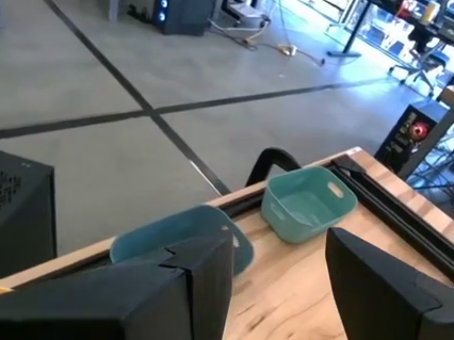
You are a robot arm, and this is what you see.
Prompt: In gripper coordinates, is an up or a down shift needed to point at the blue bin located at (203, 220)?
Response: down

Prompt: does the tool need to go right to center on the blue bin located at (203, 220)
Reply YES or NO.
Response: NO

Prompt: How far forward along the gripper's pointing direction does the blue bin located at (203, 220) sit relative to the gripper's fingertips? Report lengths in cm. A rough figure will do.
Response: 32 cm

